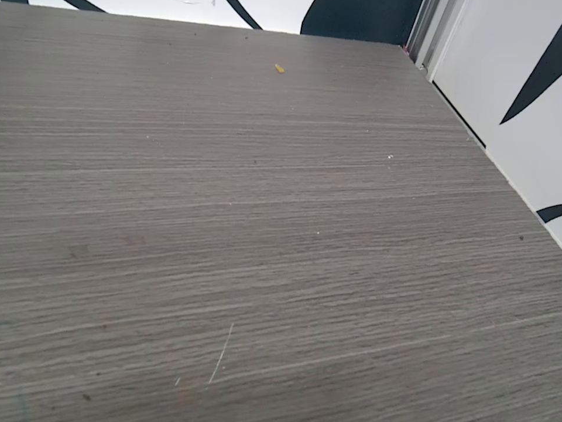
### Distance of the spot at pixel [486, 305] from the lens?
220 mm

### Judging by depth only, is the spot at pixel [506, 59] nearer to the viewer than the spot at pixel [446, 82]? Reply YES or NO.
YES

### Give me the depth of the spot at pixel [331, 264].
220 mm

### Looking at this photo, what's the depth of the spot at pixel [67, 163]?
237 mm

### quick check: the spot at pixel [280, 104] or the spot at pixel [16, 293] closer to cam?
the spot at pixel [16, 293]

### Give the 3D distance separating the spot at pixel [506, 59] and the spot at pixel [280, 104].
244 mm

